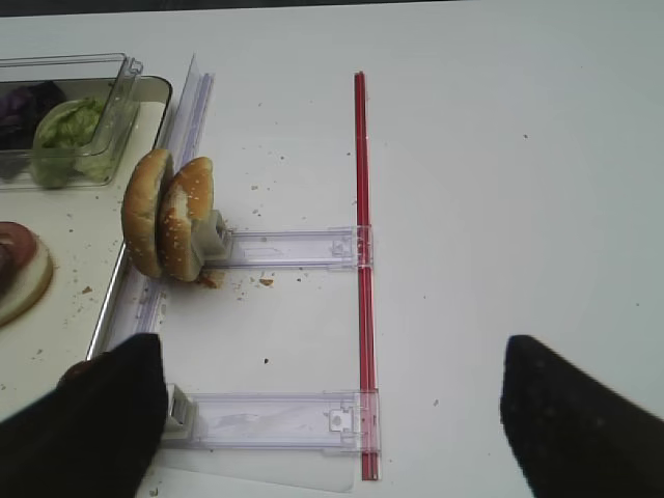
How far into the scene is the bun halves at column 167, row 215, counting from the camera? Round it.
Its depth is about 0.34 m.
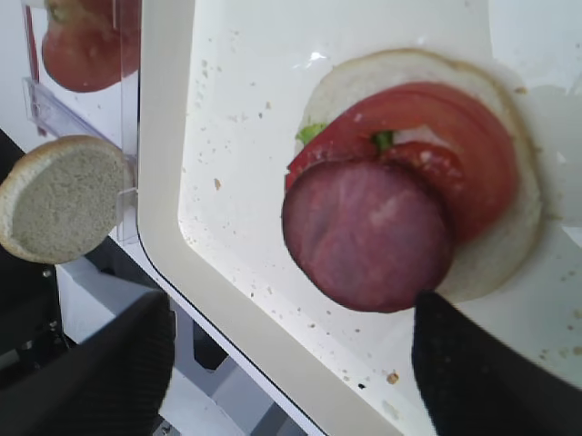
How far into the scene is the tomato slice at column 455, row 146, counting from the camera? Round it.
Its depth is about 0.13 m.
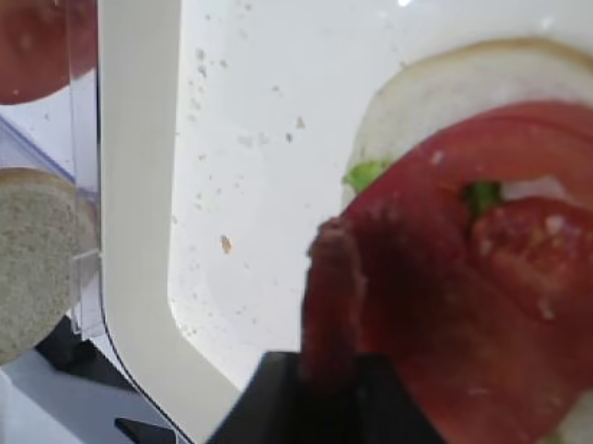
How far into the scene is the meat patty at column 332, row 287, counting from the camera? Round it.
Its depth is about 0.11 m.
